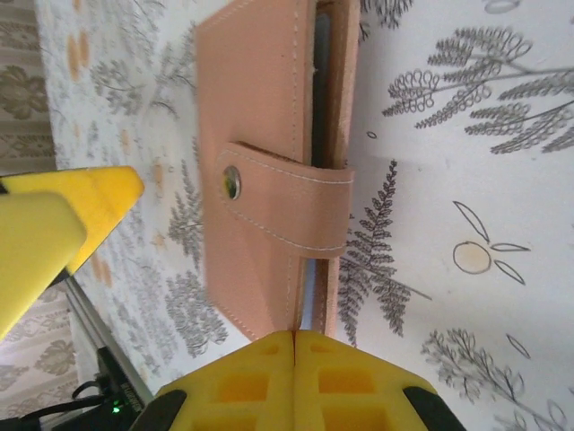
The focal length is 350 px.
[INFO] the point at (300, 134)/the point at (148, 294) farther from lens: The point at (148, 294)
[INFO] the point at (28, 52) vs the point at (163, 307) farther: The point at (28, 52)
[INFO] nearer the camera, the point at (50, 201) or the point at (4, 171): The point at (50, 201)
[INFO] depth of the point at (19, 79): 461mm
